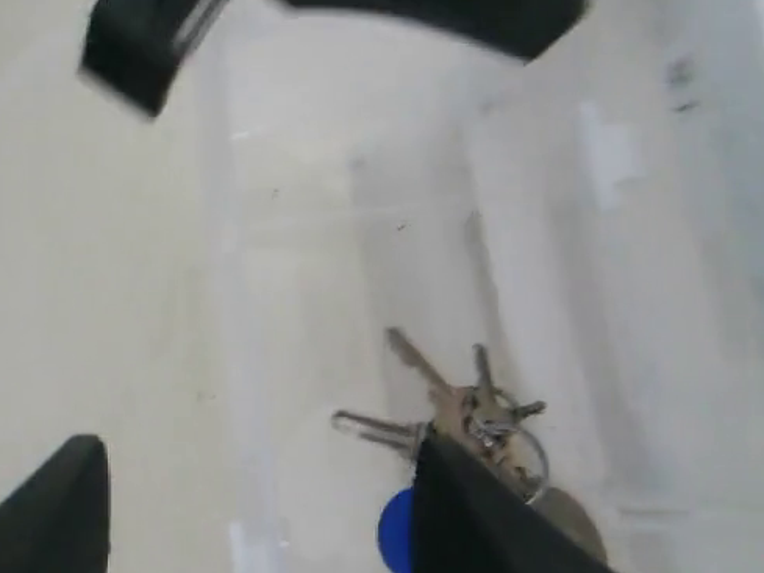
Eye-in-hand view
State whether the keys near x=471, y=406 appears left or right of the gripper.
right

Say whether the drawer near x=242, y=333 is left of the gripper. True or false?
true

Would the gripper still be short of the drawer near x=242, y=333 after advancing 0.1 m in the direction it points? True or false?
true

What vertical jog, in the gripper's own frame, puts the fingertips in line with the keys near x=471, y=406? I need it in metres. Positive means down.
0.108

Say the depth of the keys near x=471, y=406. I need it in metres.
0.359

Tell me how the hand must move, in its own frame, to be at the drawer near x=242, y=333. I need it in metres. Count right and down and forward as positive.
(-0.010, 0.074, 0.223)

